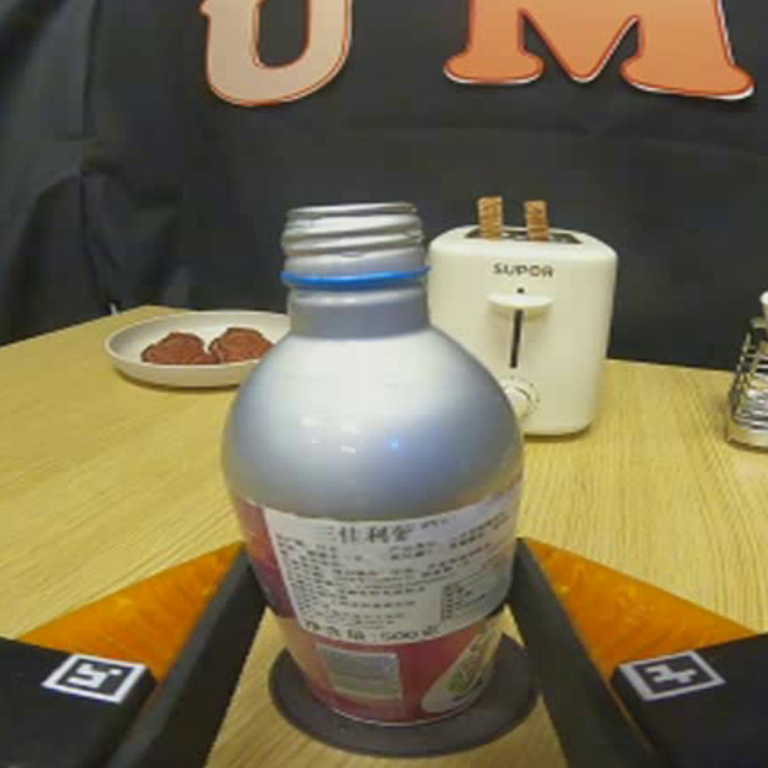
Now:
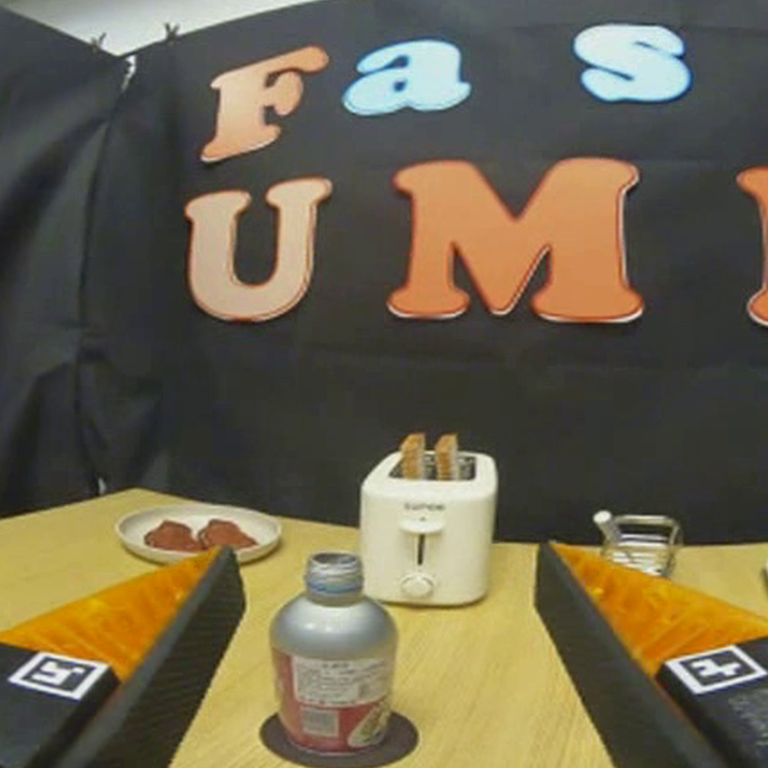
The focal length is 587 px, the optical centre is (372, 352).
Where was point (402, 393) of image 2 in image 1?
[466, 171]
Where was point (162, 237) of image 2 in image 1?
[175, 41]
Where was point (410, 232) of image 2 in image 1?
[467, 0]
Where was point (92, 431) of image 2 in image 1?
[102, 251]
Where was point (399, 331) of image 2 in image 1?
[458, 102]
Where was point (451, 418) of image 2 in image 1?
[528, 211]
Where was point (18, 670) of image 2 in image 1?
on the gripper
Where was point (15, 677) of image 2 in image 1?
on the gripper
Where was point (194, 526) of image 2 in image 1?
[207, 336]
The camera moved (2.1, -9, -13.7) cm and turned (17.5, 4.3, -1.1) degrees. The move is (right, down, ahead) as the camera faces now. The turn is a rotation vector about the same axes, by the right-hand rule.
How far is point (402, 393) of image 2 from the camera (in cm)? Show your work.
Match in image 1: (466, 171)
Lens distortion: too large to triangulate
Depth by eye: about 87.4 cm
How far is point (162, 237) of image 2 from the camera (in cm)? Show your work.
Match in image 1: (175, 41)
Lens distortion: too large to triangulate
Depth by eye: about 107.5 cm
